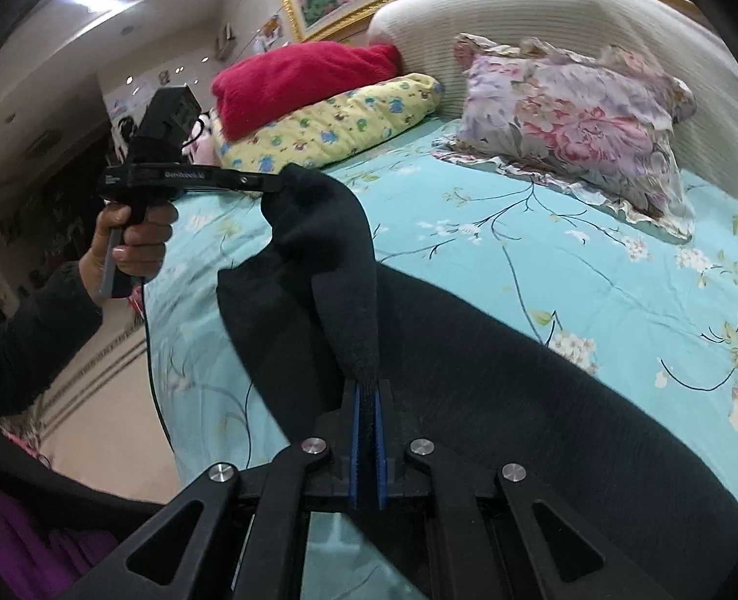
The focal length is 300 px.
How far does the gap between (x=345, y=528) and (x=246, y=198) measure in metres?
0.588

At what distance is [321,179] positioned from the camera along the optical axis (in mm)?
247

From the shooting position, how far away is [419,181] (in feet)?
1.410

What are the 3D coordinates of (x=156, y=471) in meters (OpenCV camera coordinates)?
(-1.006, 0.801, 0.971)

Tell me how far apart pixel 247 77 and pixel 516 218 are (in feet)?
1.942

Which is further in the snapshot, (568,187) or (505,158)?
(505,158)

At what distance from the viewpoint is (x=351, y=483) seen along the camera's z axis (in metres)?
0.065

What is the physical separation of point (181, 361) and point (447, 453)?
0.307m

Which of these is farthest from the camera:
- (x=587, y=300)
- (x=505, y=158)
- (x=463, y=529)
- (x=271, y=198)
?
(x=505, y=158)

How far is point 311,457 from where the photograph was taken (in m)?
0.070

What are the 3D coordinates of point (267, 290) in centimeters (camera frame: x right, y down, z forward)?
(-9.2, -0.9, 25.9)

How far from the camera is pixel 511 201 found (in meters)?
0.338

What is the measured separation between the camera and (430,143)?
20.79 inches

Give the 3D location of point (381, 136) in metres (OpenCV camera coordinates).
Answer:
(0.028, -0.356, 0.585)

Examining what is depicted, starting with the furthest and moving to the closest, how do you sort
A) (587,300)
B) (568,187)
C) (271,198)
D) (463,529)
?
(568,187) > (271,198) > (587,300) > (463,529)

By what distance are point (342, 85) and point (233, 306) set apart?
0.558 meters

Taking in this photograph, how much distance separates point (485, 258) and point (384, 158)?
36.6 centimetres

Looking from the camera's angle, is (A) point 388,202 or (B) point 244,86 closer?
(A) point 388,202

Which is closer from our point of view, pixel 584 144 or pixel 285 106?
pixel 584 144

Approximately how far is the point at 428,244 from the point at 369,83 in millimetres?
519

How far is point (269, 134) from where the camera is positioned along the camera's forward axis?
52.1 centimetres

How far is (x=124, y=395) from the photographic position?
1.343 metres

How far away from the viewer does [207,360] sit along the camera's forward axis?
265 millimetres
